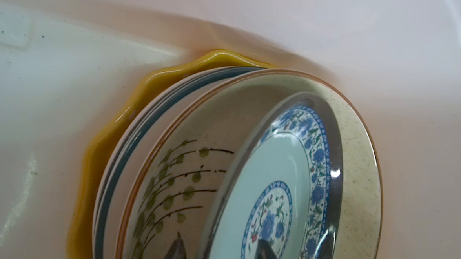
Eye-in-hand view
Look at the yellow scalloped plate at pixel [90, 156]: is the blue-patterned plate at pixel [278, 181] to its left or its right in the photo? Right.
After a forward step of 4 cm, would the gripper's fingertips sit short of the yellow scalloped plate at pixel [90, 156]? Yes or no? Yes.
